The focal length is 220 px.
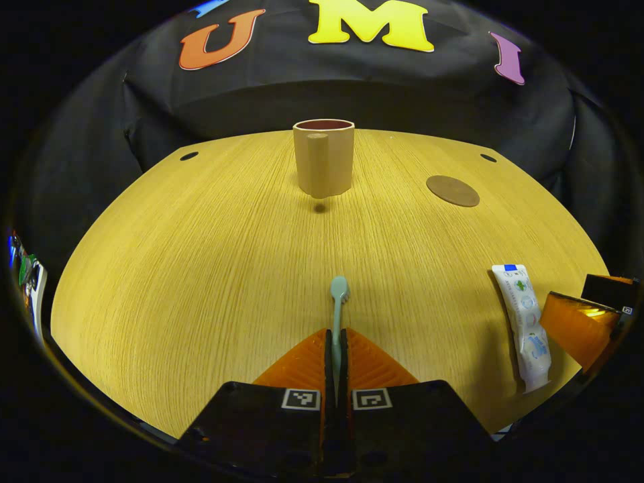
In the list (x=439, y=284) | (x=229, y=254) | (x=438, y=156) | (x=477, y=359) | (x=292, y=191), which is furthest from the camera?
(x=438, y=156)

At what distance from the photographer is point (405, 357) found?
0.113 metres

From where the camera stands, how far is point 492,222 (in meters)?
0.207

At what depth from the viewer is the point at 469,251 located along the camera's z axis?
0.579 ft

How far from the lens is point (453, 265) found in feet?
0.542

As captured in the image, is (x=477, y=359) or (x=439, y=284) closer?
(x=477, y=359)

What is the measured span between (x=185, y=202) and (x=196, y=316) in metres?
0.200

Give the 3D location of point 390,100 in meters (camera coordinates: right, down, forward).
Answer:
(0.168, -0.424, 0.420)

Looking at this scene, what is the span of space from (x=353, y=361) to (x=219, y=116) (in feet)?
2.208

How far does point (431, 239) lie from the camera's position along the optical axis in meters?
0.190

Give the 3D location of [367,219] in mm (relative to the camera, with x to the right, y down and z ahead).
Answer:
(47, -27, 215)

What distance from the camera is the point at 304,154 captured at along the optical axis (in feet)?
0.678

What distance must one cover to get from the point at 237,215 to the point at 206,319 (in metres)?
0.136

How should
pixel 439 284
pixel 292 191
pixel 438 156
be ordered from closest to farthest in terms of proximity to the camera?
pixel 439 284, pixel 292 191, pixel 438 156

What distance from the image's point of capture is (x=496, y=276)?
0.468 ft

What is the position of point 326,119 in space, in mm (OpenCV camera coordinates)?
(2, -175, 229)

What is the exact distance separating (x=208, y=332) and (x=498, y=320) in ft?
0.761

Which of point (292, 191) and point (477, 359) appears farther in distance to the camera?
point (292, 191)

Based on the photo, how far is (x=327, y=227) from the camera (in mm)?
207

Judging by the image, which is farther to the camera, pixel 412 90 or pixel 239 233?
pixel 412 90

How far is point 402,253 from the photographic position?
17.9 centimetres

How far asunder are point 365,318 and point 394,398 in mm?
83

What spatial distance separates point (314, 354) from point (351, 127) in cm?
22.9
